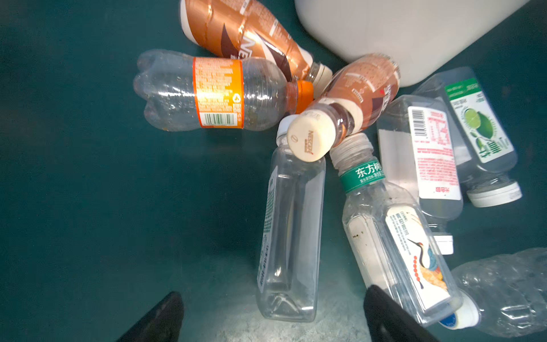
In image pixels, stepping by dx = x of the bottle at <196, 91> minus x of the white cap at <312, 130> moves you which way, right or left?
Answer:
left
If a tool sweeps the bottle at <196, 91> rightward in the camera image, does the bottle at <196, 91> get closer to the white cap at <312, 130>?
Answer:
yes
